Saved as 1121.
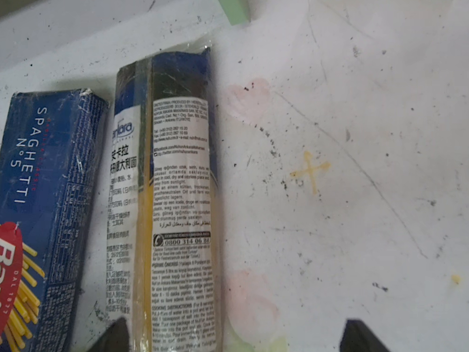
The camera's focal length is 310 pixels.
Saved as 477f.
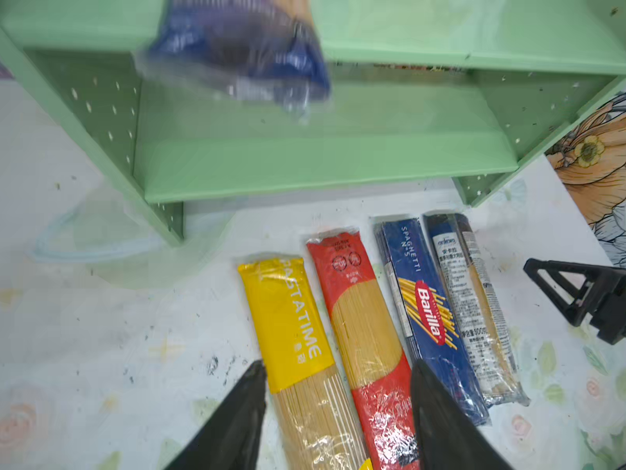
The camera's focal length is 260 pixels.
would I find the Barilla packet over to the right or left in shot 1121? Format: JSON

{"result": "left"}

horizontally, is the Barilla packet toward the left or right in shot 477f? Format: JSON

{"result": "right"}

